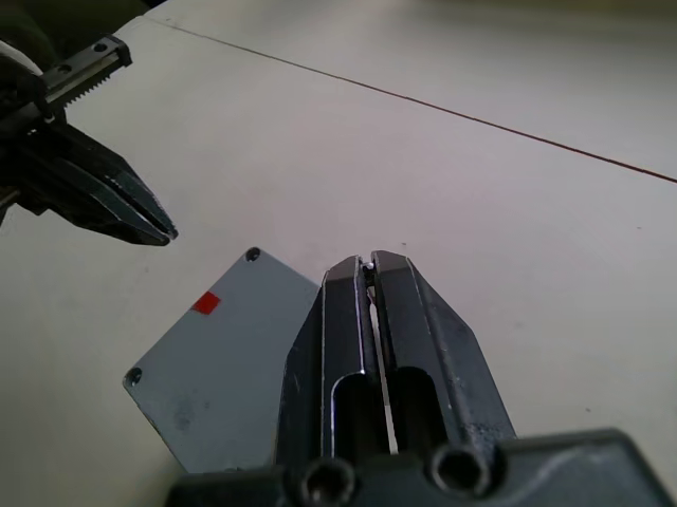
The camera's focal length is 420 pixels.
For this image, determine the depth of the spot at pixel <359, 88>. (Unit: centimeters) The spot at pixel <359, 88> is at a depth of 31.0 cm.
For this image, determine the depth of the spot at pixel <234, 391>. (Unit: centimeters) The spot at pixel <234, 391> is at a depth of 13.5 cm.
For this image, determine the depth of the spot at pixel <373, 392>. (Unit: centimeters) The spot at pixel <373, 392> is at a depth of 6.4 cm.
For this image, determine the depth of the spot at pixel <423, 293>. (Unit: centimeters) The spot at pixel <423, 293> is at a depth of 7.4 cm.
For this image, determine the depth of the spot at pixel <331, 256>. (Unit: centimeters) The spot at pixel <331, 256> is at a depth of 22.4 cm.
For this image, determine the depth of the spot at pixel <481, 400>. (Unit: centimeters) The spot at pixel <481, 400> is at a depth of 5.9 cm.
